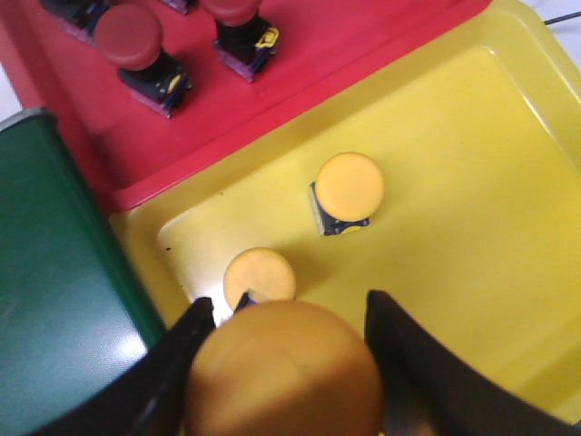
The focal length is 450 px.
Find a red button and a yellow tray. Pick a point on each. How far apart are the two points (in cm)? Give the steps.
Red button: at (128, 32), depth ≈ 25.2 cm
Yellow tray: at (468, 124), depth ≈ 33.0 cm
Gap in the image plane ≈ 22.5 cm
Depth gap = 33.0 - 25.2 = 7.8 cm
Total distance = √(gap in the image plane² + depth gap²) = √(22.5² + 7.8²) = 23.8 cm
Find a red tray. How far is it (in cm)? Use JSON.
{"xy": [132, 153], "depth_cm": 31.4}
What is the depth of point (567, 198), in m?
0.320
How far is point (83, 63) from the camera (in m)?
0.327
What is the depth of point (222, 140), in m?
0.289
